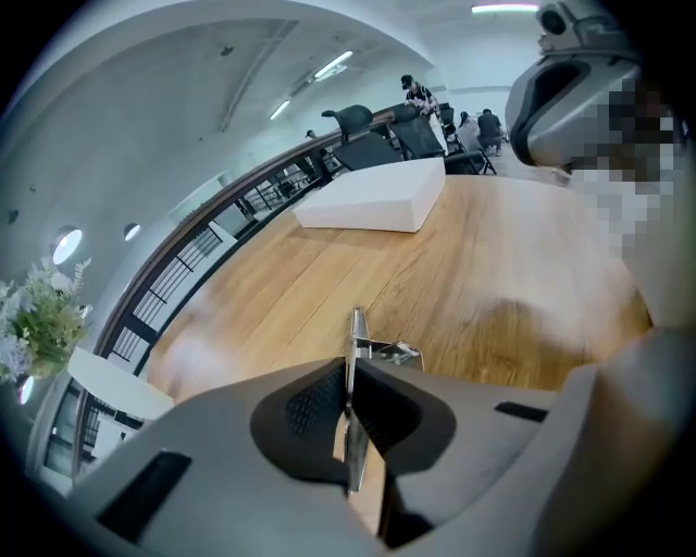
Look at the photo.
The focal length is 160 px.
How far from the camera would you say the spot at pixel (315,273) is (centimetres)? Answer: ~29 centimetres
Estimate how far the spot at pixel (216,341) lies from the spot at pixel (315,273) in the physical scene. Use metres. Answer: ~0.24 metres
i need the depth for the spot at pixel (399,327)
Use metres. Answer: ~0.17 metres
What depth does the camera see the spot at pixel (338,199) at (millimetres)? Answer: ~324 millimetres
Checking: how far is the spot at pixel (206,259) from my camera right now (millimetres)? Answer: ~4401 millimetres
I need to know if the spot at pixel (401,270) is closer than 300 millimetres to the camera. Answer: yes
